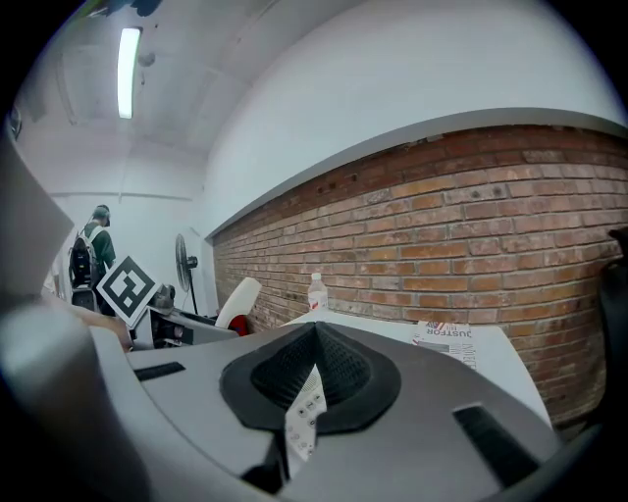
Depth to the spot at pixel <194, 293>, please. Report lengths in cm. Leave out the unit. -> 206
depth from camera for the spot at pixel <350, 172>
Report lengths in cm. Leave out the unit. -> 63
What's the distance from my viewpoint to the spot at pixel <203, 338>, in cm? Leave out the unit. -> 14
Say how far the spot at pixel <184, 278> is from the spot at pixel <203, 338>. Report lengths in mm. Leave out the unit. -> 2413
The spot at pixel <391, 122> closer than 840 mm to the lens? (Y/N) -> Y
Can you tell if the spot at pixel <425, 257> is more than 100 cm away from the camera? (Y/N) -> N
